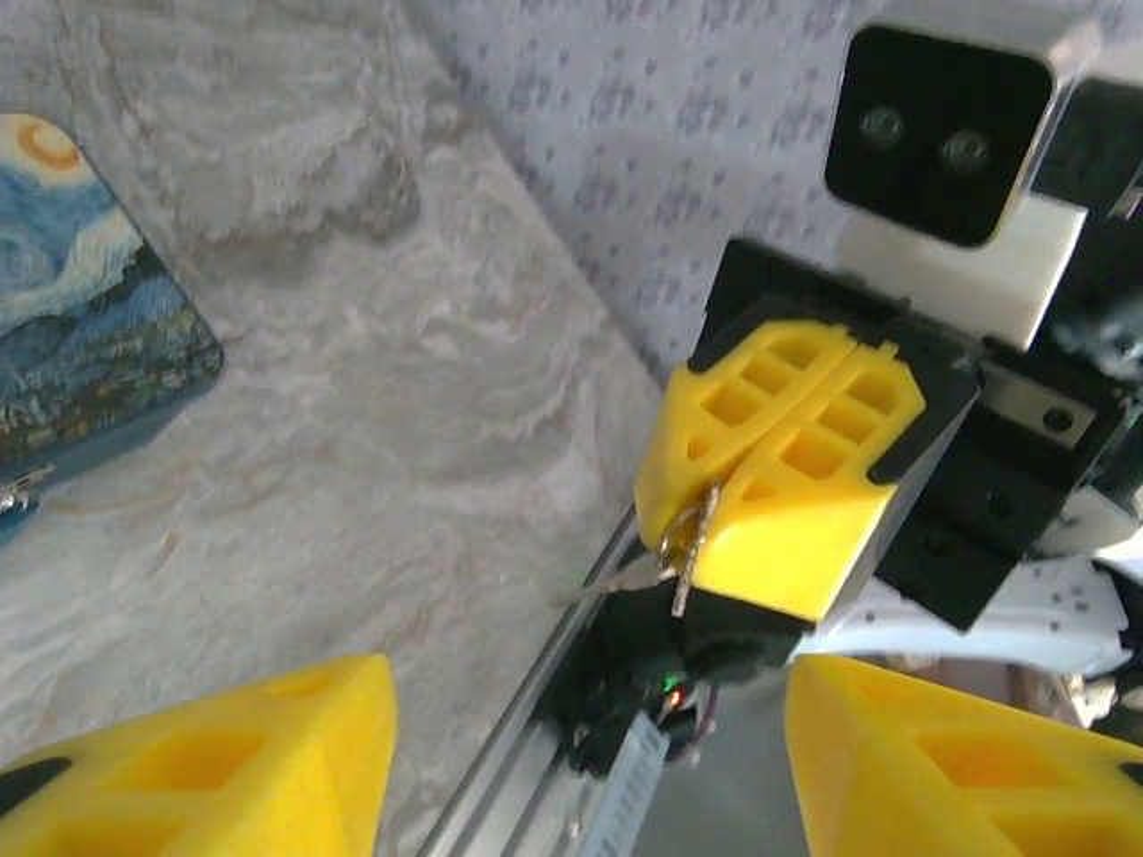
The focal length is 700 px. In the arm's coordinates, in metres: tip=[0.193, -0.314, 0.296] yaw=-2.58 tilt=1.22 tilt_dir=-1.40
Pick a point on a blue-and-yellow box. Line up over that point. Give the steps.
Blue-and-yellow box: at (72, 304)
Spot straight below the gripper: (41, 829)
Error right in the picture ≈ -0.072 m (measured parallel to the ground, though from here the point appears right of the landing spot)
Error up in the picture ≈ 0.162 m
Picture right, in the arm's axes = (cos(yaw), sin(yaw)) = (cos(-2.58), sin(-2.58)) = (-0.846, -0.533)
Picture up, in the arm's axes = (-sin(yaw), cos(yaw)) = (0.533, -0.846)
Move = error right · picture right + error up · picture up = -0.072 · (-0.846, -0.533) + 0.162 · (0.533, -0.846) = (0.147, -0.099) m
Goal = tip + move = (0.193, -0.314) + (0.147, -0.099) = (0.340, -0.413) m
Length of the move = √(0.147² + (-0.099)²) = 0.177 m
Lined up to begin with (within 0.02 m)? 0.177 ≥ 0.02, so no
